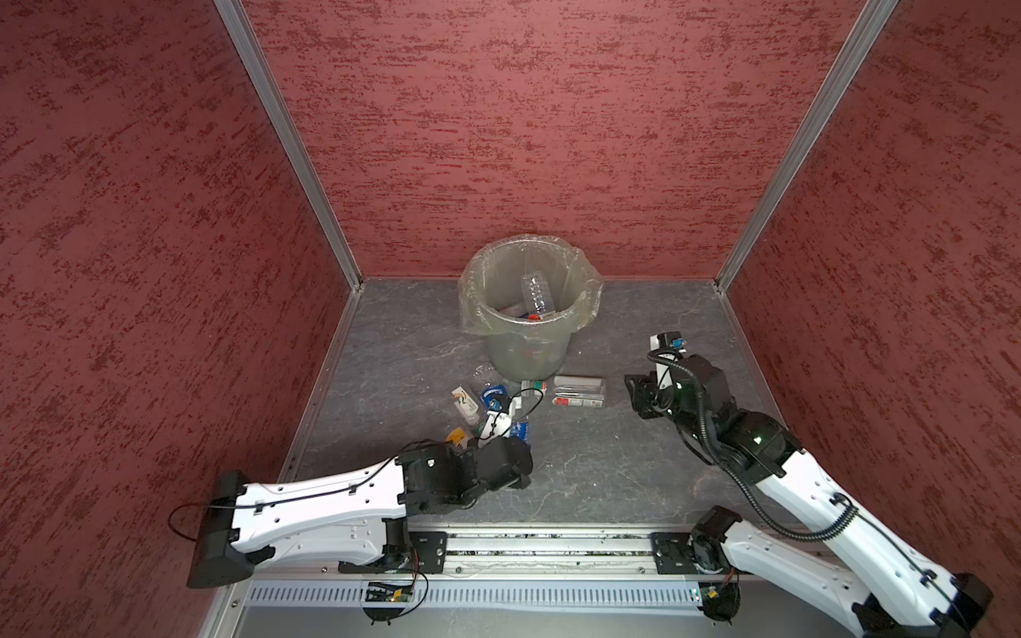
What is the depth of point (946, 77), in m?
0.61
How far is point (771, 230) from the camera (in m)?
1.04
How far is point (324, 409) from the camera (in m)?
0.97
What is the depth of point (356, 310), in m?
1.19
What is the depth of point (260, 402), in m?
0.83
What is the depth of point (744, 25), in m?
0.74
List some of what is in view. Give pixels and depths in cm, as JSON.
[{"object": "blue cap clear bottle", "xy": [536, 286], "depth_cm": 99.9}, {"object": "white perforated cable duct", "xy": [434, 599], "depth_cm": 71.6}, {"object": "grey mesh waste bin", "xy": [552, 291], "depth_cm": 98.2}, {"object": "clear plastic bin liner", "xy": [551, 291], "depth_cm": 98.2}, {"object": "aluminium base rail", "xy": [484, 556], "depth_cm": 76.5}]
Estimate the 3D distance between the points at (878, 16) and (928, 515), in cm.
88.8
